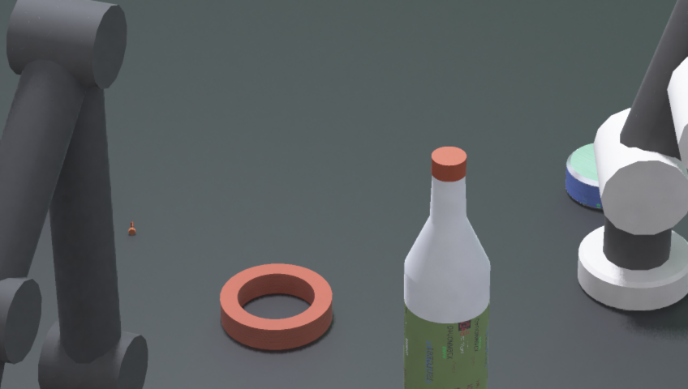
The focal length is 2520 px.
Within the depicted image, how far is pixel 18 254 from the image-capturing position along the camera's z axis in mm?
2000

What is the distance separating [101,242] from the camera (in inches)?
83.45

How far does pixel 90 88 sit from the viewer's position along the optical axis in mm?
2036

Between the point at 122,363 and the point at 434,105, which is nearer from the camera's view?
the point at 122,363

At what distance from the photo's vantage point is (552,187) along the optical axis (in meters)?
2.666

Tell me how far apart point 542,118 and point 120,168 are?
0.467 m

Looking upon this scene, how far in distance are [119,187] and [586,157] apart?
49.4cm

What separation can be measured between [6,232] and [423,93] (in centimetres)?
91.5

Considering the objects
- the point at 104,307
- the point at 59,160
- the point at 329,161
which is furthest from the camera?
the point at 329,161

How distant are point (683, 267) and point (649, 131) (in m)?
0.164

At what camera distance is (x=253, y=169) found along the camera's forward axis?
2700 millimetres

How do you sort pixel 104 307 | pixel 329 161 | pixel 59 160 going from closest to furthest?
pixel 59 160, pixel 104 307, pixel 329 161

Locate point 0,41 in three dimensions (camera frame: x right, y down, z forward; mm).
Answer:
(-399, -178, 2931)

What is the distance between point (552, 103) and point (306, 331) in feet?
1.687

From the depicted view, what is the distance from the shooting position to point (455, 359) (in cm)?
224.2

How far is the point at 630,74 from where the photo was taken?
285.7 cm

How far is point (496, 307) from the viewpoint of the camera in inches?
98.03

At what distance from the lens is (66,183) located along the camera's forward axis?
208.0cm

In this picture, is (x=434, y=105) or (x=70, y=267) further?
(x=434, y=105)

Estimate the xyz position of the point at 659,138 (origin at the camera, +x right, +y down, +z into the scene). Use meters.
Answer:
(0.299, -0.053, 2.395)

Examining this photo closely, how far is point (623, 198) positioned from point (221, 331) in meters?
0.410

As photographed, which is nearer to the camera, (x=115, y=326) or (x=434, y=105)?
(x=115, y=326)

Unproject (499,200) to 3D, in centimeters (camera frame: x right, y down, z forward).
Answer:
(16.3, 0.6, 264.7)
